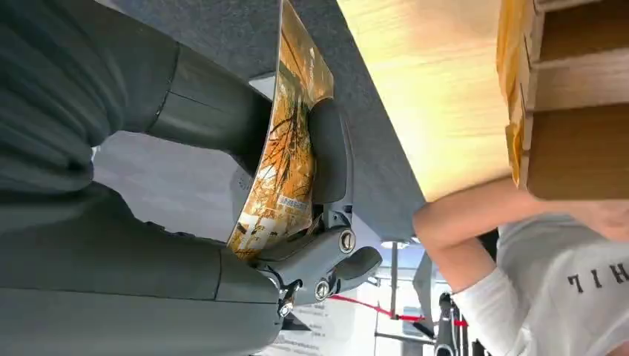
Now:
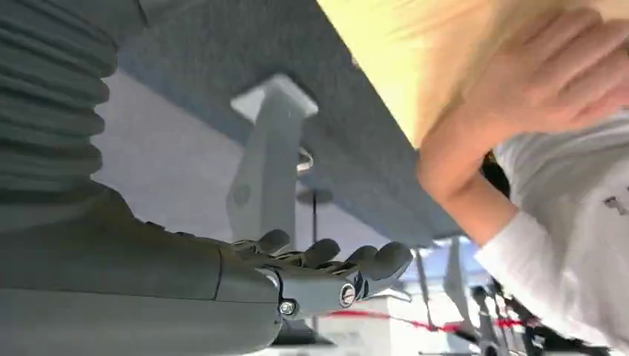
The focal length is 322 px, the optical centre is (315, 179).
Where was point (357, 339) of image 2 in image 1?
[321, 311]
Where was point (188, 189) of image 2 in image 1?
[188, 150]
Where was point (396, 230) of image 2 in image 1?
[380, 222]
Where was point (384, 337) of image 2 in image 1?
[347, 314]
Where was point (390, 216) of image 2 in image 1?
[377, 208]
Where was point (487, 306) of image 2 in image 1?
[449, 313]
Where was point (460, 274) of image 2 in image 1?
[430, 275]
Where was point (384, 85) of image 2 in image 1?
[417, 161]
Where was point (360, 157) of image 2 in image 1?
[362, 153]
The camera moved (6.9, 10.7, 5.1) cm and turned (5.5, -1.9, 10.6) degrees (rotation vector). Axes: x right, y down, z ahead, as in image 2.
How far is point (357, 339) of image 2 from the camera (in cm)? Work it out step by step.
Same point in image 1: (321, 311)
Lens distortion: small
With the camera's turn undone = (321, 311) rotated by (-5.5, 1.9, -10.6) degrees = (360, 344)
Parallax in y = 344 − 339 = 5 px, too small to triangulate
Depth by eye ≈ 500.3 cm
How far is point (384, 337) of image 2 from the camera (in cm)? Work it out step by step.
Same point in image 1: (347, 314)
Lens distortion: small
With the camera's turn undone = (347, 314) rotated by (-5.5, 1.9, -10.6) degrees = (388, 343)
Parallax in y = 343 − 337 = 6 px, too small to triangulate
Depth by eye ≈ 481.1 cm
